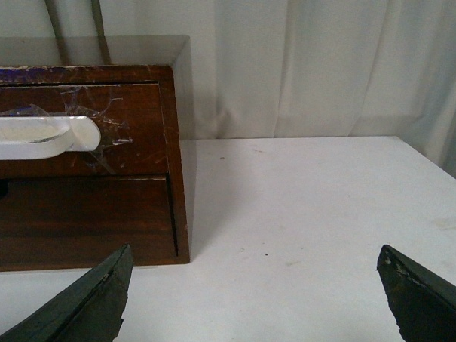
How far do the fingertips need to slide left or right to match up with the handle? 15 centimetres to the left.
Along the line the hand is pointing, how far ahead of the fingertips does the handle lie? The handle is 12 centimetres ahead.
